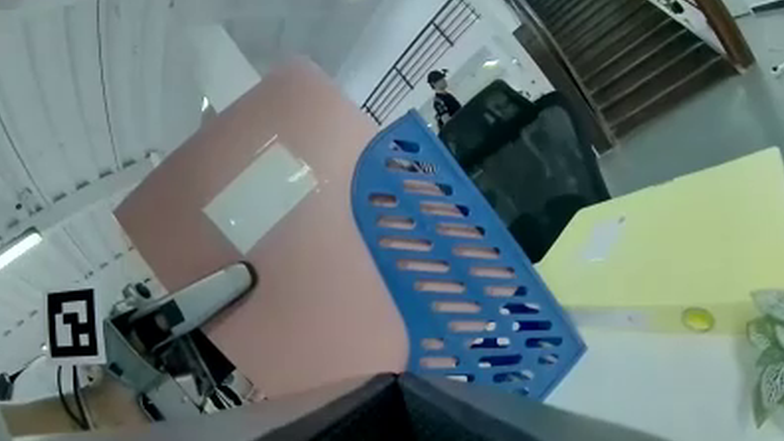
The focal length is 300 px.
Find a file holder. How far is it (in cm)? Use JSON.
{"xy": [464, 260], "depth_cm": 25.2}
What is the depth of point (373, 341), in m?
0.228
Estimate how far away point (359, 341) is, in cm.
22.7
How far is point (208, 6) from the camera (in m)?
1.318
